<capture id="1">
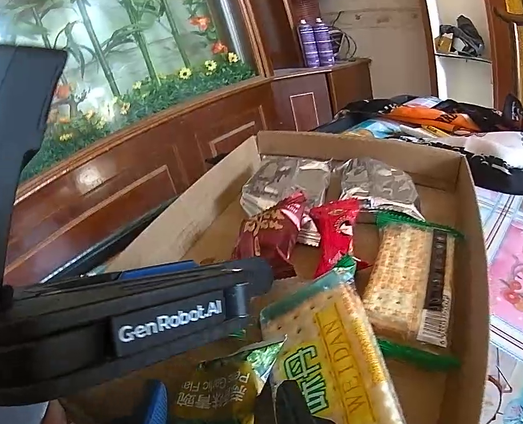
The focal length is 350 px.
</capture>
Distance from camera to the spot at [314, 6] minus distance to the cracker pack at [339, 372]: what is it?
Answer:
135.5 centimeters.
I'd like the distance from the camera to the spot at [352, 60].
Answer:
152.5 centimeters.
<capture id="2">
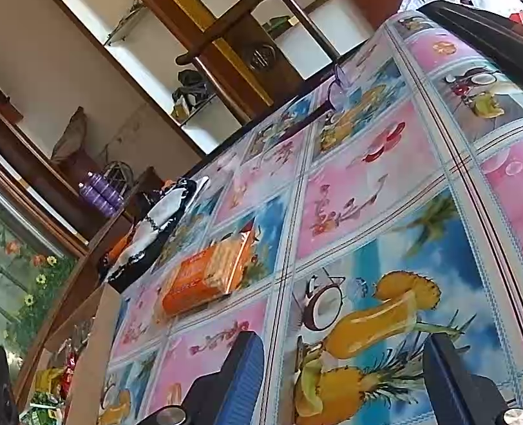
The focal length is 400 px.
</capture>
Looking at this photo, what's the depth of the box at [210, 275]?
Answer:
33.5 centimeters.
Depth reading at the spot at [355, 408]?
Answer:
16.3 centimeters.
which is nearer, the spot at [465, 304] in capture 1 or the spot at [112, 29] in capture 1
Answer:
The spot at [465, 304] in capture 1.
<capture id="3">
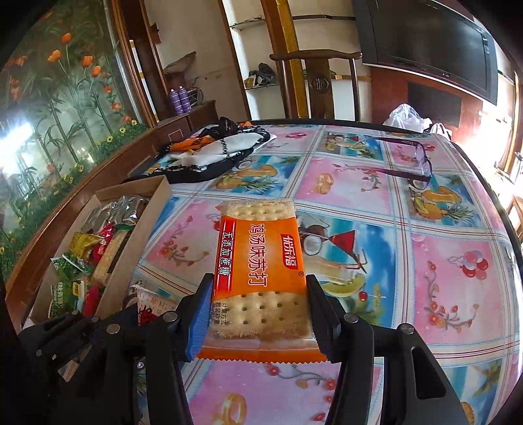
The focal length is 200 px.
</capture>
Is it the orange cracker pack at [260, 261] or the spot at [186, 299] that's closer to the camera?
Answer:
The spot at [186, 299].
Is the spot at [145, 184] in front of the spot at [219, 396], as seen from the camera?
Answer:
Nope.
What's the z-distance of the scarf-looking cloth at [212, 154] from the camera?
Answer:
34.1 centimeters.
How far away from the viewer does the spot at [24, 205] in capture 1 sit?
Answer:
77.1 centimeters.
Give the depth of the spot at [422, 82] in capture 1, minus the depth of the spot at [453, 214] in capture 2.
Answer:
125.1 centimeters.
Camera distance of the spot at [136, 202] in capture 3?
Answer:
28.3 centimeters.
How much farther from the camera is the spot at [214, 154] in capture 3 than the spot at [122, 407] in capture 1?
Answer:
19.3 centimeters.
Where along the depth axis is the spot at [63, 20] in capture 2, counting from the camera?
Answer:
162.8 centimeters.
